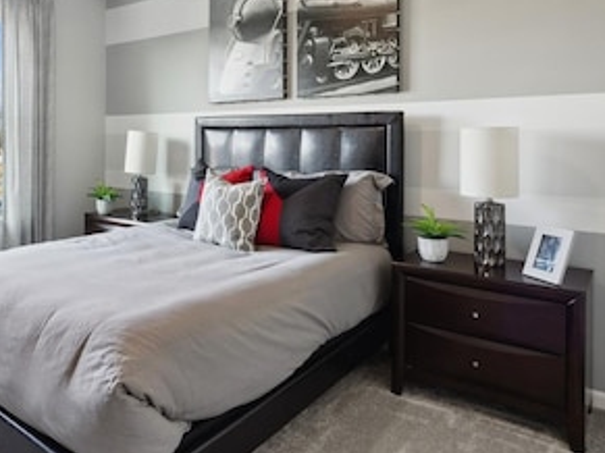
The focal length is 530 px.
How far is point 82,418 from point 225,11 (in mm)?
3060

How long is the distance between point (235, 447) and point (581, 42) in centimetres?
241

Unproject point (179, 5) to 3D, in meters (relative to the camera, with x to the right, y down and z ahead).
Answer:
(-0.99, -1.79, 3.94)

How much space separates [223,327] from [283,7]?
246cm

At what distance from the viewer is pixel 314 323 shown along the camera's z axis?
2318mm

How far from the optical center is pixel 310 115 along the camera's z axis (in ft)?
11.1

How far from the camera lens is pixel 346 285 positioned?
258cm

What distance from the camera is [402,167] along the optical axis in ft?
10.4

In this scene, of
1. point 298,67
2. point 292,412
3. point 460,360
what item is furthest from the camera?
point 298,67

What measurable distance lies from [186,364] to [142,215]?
2512mm

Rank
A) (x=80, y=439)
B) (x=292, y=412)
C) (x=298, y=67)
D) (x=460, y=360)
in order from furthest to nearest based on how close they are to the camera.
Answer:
1. (x=298, y=67)
2. (x=460, y=360)
3. (x=292, y=412)
4. (x=80, y=439)

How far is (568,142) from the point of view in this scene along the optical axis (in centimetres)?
283

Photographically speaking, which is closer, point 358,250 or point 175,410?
point 175,410

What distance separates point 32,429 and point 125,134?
10.3 ft

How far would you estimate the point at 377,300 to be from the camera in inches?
114

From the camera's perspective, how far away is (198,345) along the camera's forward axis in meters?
1.73

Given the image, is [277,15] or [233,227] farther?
[277,15]

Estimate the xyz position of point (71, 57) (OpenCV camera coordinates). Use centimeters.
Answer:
(-199, -145, 407)

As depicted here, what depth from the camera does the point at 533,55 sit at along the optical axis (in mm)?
2858

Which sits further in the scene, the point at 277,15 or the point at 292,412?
the point at 277,15

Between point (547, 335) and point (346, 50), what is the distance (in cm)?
185

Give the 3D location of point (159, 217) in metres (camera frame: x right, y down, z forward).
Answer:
(-1.16, -0.08, 4.05)

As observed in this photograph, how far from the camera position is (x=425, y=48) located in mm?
3087
